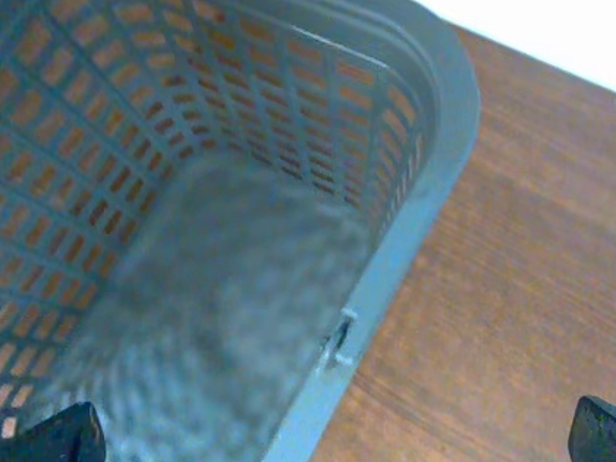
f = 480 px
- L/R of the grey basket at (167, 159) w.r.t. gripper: left
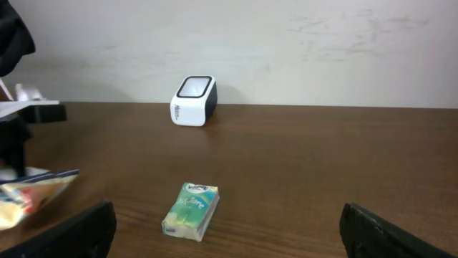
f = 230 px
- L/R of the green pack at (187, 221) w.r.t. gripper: left
